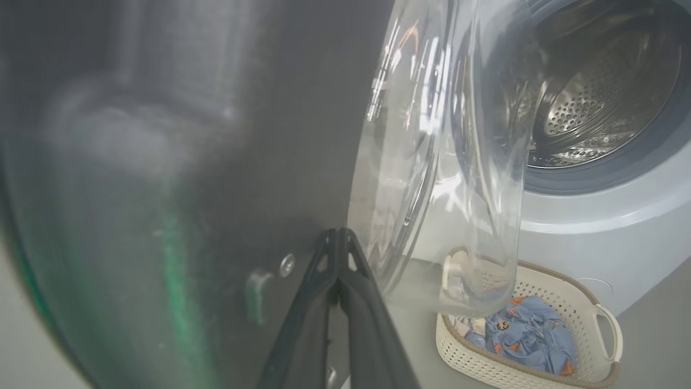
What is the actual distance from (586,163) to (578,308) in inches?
11.19

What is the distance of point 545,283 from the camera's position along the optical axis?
54.0 cm

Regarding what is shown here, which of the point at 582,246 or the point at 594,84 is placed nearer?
the point at 594,84

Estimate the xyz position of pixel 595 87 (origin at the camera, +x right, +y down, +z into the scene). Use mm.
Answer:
(373, -150, 379)

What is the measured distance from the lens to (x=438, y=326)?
0.49 meters

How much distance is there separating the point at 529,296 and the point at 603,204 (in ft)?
0.79

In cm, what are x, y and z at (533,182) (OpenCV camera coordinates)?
(34.3, -1.0, 47.7)

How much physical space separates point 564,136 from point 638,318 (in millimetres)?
533

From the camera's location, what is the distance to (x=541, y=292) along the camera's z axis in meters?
0.55

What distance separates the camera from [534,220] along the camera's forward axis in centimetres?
50.9

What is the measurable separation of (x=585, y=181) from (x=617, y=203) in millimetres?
69

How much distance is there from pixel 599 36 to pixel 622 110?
12.4cm

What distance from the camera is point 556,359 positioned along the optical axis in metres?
0.46

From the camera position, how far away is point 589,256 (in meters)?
0.50

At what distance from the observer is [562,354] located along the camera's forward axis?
0.46m

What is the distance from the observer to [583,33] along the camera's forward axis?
1.122ft

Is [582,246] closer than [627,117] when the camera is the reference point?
No

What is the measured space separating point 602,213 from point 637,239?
77 millimetres

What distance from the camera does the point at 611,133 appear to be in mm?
402

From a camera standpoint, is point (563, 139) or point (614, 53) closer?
point (614, 53)

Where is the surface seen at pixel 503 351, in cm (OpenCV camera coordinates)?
(29.2, 29.9, 47.6)
